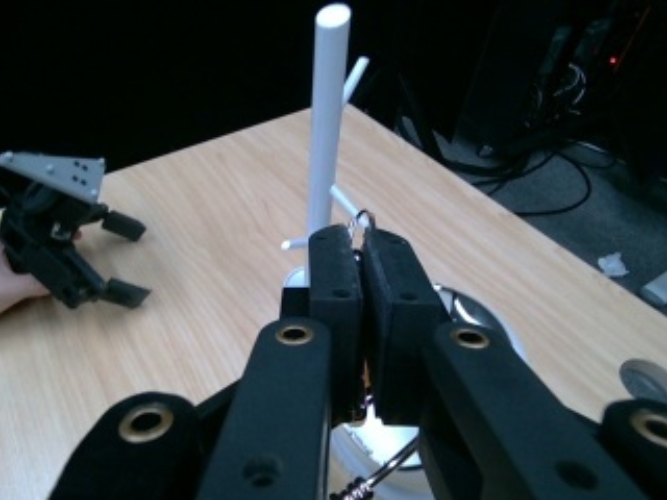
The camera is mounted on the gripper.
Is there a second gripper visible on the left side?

Yes, there is.

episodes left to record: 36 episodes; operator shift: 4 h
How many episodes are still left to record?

36 episodes

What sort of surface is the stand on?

It's on a table with a light wood-grain top.

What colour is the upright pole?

The upright pole is white.

How much is the distance from the white post at column 328, row 126 to the point at column 401, row 84? In feet, please.

About 4.4 feet

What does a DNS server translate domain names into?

IP addresses

